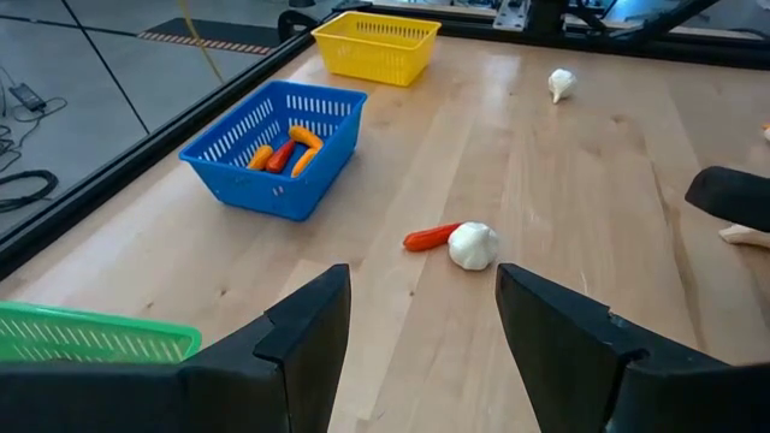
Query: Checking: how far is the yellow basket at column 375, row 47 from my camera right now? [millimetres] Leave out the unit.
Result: 497
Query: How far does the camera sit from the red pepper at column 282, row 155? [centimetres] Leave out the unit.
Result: 39
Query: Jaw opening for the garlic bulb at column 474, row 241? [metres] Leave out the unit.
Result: 0.04
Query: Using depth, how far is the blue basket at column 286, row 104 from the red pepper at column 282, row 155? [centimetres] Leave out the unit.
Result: 7
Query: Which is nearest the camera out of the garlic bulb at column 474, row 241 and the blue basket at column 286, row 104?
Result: garlic bulb
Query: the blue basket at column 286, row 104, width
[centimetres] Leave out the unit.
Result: 13
